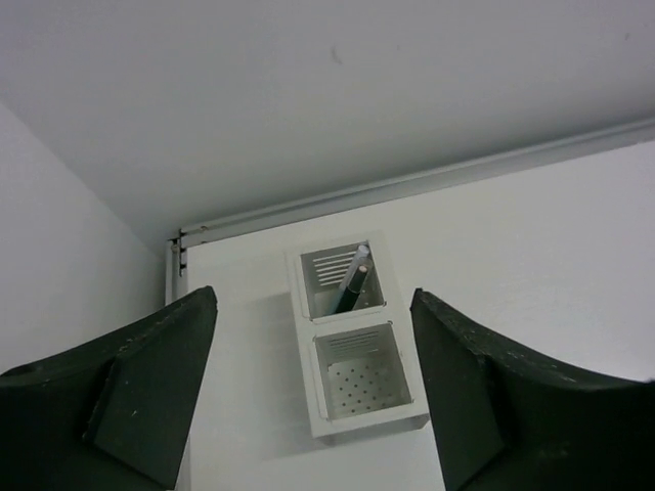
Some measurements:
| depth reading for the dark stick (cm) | 43.0 |
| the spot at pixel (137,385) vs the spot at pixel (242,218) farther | spot at pixel (242,218) |
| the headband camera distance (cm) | not found |
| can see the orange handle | 0 |
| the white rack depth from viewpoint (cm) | 33.5 |
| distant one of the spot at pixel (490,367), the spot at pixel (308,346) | spot at pixel (308,346) |
